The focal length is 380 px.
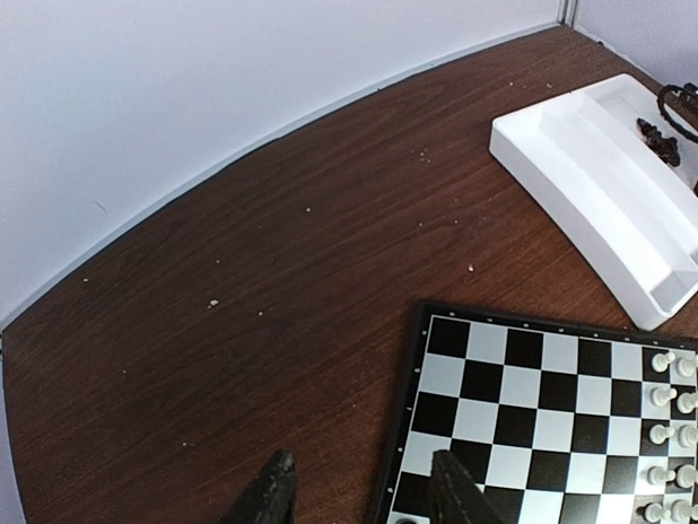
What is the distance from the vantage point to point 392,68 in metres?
0.514

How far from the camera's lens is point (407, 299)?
1.096 ft

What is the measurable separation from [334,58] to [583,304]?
16.49 inches

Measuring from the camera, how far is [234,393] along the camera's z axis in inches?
12.45

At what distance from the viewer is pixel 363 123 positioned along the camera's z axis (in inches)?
18.22

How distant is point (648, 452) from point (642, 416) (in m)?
0.031

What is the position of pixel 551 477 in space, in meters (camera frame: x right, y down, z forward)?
(0.150, 0.159, 0.223)

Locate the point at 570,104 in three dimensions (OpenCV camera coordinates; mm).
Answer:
(280, -202, 399)

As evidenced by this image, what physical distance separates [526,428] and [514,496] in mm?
53

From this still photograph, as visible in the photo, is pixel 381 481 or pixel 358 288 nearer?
pixel 381 481

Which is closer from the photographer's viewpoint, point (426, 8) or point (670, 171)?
point (670, 171)

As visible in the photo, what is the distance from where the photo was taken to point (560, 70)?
0.473m

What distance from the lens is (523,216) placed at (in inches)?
14.07

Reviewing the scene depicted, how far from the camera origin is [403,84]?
0.495 m

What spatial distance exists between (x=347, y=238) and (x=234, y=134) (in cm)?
22.8

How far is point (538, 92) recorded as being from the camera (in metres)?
0.451

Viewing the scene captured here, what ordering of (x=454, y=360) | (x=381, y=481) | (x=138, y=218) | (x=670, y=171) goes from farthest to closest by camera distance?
(x=138, y=218), (x=670, y=171), (x=454, y=360), (x=381, y=481)

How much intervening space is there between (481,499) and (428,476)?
0.210m

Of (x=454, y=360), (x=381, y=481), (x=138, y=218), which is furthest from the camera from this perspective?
(x=138, y=218)

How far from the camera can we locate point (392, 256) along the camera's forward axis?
35.9 cm

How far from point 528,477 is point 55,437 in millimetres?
479

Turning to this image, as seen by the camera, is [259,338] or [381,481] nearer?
[381,481]

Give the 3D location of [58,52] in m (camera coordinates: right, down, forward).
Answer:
(-0.300, -0.217, 0.273)
